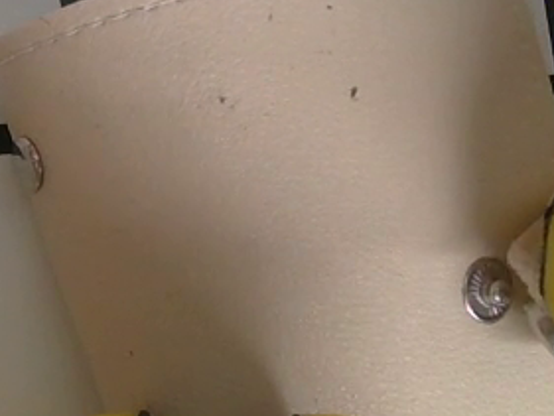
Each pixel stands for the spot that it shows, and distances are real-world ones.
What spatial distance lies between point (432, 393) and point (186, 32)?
0.184 feet

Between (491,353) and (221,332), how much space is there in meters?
0.04

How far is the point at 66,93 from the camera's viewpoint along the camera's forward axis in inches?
3.49

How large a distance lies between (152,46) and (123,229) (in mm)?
22

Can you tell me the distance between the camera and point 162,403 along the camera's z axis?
0.308 feet

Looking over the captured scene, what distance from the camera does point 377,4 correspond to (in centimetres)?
10.2

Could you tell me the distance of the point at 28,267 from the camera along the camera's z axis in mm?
101

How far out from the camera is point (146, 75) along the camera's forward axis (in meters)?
0.09

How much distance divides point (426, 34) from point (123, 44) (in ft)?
0.14

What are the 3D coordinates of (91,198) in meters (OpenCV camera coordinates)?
(-0.022, -0.001, 0.091)

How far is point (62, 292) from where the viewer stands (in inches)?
4.00

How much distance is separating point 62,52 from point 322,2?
0.109 feet

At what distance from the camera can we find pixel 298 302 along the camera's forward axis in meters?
0.10

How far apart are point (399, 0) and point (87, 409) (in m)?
0.07

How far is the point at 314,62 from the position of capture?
9.7 cm

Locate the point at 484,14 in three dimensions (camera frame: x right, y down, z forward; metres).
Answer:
(0.029, -0.027, 0.111)

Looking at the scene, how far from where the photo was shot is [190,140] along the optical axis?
91 mm

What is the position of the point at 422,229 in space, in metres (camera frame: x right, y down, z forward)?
(0.019, 0.003, 0.104)
